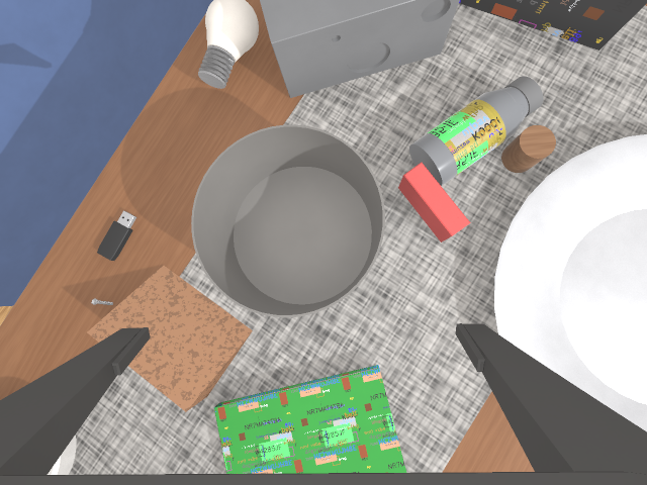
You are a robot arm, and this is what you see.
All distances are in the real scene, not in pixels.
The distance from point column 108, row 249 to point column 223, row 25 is 22 cm.
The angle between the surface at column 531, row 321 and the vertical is 72 deg.
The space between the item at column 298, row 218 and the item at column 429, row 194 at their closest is 3 cm.
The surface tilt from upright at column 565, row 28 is 0 deg.
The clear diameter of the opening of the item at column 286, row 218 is 13 cm.
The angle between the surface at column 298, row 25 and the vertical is 90 deg.
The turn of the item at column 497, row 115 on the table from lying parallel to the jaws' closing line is 34 deg.
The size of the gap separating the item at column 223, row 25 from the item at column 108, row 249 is 14 cm.
